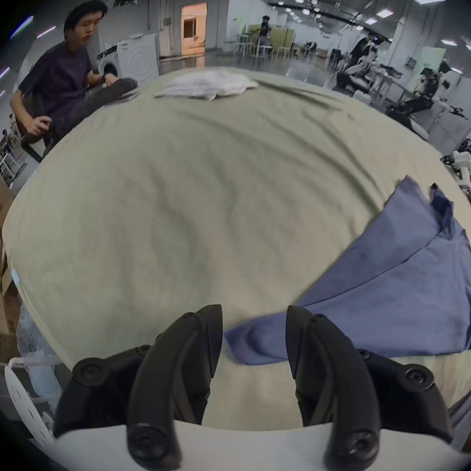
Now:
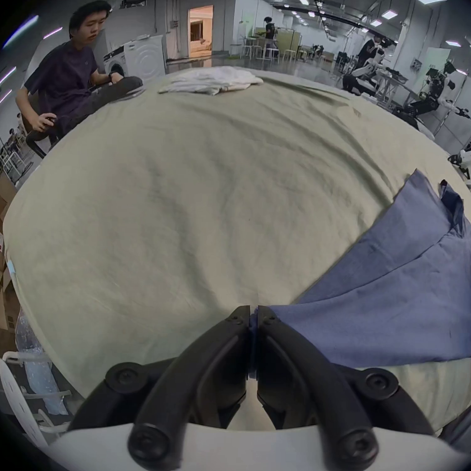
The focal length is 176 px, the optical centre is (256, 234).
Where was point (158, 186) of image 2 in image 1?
[163, 198]
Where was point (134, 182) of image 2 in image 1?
[139, 193]
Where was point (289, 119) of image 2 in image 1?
[285, 127]
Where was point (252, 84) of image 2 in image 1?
[247, 88]
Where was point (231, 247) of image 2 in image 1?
[237, 256]
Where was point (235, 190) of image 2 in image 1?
[237, 202]
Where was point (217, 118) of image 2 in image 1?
[215, 126]
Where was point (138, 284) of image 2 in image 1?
[152, 292]
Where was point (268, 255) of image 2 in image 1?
[269, 263]
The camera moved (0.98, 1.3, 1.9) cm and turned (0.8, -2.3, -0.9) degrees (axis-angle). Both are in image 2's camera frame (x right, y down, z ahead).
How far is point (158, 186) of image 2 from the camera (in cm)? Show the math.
In image 1: (163, 198)
Lens distortion: too large to triangulate
Estimated depth ≈ 18.5 cm
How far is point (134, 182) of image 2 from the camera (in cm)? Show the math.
In image 1: (139, 193)
Lens distortion: too large to triangulate
Estimated depth ≈ 18.7 cm
